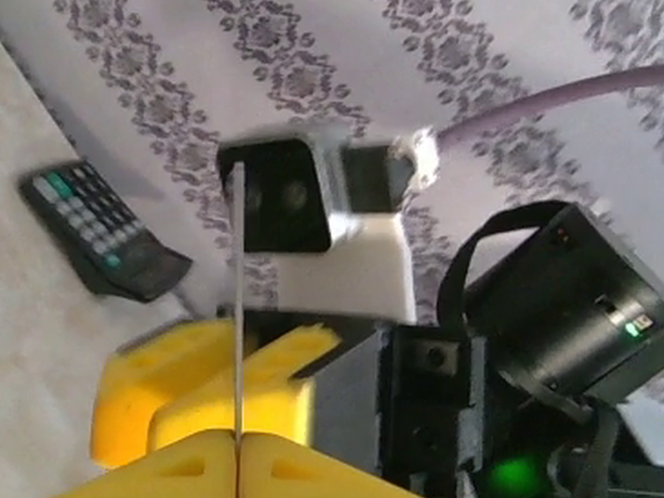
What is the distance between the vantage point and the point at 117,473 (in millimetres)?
79

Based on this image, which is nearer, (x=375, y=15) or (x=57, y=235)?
(x=57, y=235)

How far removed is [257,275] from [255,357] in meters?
0.551

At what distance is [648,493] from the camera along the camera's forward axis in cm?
32.1

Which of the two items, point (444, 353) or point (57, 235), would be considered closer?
point (444, 353)

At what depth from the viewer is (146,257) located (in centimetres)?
59.9

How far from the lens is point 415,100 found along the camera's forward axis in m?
0.690

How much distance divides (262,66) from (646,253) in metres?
0.399

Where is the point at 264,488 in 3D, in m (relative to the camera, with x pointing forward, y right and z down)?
(0.077, -0.007, 0.025)

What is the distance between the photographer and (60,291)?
0.511 metres

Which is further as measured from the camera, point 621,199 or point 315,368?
point 621,199

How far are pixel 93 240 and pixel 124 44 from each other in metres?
0.256

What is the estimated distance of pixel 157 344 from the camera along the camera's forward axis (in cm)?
21.4

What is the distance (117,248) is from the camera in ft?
1.866

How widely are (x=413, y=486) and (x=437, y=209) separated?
1.673 ft

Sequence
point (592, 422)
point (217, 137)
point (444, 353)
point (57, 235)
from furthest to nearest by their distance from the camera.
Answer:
point (217, 137) → point (57, 235) → point (592, 422) → point (444, 353)

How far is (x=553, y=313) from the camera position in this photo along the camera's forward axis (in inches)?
10.86

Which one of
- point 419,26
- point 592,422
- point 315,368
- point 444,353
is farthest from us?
point 419,26

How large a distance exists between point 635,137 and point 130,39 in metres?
0.488

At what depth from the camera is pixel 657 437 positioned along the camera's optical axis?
1.155ft

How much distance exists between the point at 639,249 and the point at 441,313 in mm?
469

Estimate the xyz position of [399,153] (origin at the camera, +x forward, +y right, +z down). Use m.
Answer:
(0.238, 0.021, -0.031)

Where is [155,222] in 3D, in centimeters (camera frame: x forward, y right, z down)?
(74.2, -18.7, -2.8)
